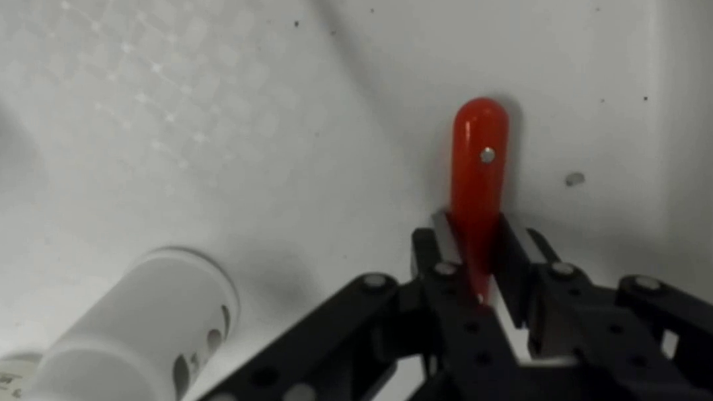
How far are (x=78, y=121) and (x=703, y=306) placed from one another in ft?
0.651

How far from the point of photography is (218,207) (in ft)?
0.594

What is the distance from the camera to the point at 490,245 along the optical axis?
165 mm

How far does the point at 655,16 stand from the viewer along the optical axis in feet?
0.466

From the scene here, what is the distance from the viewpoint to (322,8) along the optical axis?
0.154 m

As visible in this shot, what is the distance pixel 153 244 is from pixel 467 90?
0.424ft

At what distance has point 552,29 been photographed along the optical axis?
0.485 ft

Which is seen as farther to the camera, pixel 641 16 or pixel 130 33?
pixel 130 33

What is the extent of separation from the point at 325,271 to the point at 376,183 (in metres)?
0.040

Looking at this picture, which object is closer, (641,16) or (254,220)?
(641,16)

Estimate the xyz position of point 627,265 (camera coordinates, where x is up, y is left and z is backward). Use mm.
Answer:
(-23, -97, -170)

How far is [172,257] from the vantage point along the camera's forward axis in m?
0.183

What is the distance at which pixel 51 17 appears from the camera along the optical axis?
166 mm

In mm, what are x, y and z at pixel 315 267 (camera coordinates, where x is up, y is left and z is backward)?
(-25, 15, -185)

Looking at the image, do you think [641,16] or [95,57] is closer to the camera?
[641,16]

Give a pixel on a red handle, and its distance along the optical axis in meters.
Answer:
(479,135), 0.148 meters

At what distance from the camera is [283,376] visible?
0.090 metres

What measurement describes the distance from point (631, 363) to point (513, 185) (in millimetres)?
87
